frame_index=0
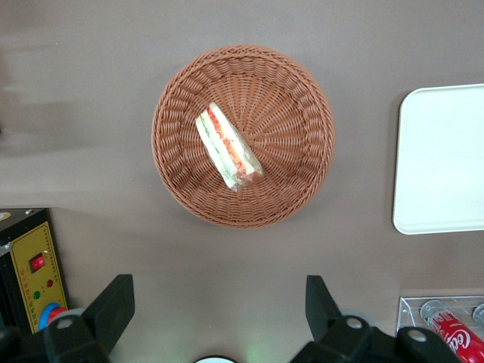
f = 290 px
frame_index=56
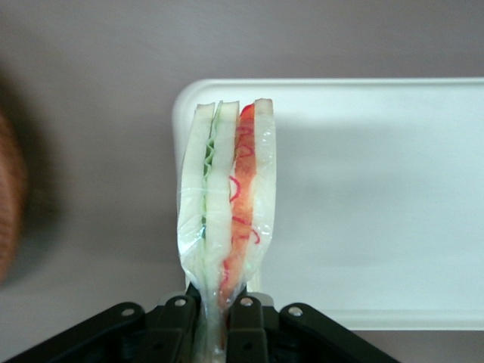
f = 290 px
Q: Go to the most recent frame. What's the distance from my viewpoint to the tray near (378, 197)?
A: About 0.283m.
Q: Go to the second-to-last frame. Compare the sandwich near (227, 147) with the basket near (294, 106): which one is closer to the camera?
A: The sandwich.
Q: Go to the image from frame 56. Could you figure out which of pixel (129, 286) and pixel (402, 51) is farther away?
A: Pixel (129, 286).
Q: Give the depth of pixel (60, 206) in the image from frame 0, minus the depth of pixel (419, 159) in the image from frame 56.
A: 0.292m.
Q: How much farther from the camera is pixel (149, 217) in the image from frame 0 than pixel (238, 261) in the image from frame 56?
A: 0.441m.
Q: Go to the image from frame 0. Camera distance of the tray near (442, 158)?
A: About 0.519m.
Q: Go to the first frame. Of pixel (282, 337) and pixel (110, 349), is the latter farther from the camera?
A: Nope.
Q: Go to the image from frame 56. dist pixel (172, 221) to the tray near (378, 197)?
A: About 0.204m.
